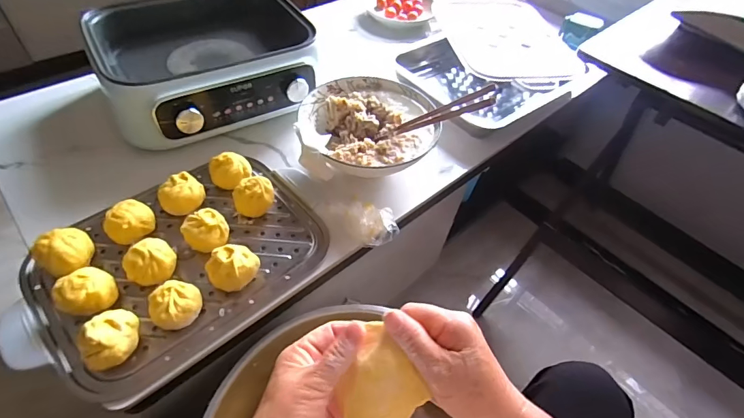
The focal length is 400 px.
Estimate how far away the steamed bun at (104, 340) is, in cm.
40.3
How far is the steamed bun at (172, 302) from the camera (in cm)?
43.4
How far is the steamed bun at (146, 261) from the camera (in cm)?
46.4
